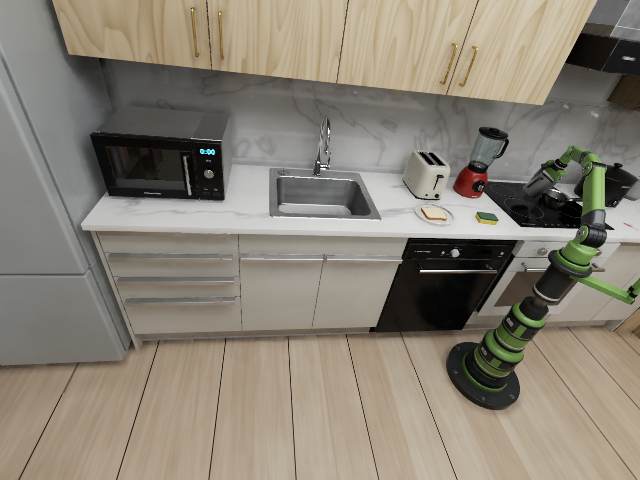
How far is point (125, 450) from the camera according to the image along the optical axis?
1.445 m

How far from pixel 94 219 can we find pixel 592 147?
2809 millimetres

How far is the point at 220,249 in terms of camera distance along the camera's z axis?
4.796 feet

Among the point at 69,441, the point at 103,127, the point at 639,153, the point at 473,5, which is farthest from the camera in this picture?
the point at 639,153

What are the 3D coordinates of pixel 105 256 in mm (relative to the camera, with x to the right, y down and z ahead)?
(-948, 73, 1413)

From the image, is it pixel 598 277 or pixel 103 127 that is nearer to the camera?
pixel 103 127

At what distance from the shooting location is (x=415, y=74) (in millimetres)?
1340

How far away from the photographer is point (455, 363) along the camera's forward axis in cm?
196.8

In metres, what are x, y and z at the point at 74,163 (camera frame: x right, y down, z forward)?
(-0.962, -0.300, 1.253)

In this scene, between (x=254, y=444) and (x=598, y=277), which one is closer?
(x=254, y=444)

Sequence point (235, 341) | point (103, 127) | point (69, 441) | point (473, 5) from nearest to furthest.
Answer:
point (473, 5)
point (103, 127)
point (69, 441)
point (235, 341)

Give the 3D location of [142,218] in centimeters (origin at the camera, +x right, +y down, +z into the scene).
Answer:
(-73.7, -8.9, 132.7)

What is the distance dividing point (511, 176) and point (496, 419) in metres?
1.486

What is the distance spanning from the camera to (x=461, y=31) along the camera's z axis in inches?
49.73

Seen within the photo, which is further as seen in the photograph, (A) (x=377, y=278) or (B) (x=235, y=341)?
(B) (x=235, y=341)

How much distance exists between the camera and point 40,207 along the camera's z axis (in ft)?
3.720

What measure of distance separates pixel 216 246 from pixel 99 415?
3.335ft

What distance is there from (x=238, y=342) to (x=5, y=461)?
1.076 m

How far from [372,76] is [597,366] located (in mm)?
2382

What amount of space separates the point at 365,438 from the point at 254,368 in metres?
0.695

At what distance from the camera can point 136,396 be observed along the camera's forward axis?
1633 mm

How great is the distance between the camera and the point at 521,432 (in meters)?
1.729

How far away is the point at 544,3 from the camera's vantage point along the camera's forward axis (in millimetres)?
1240
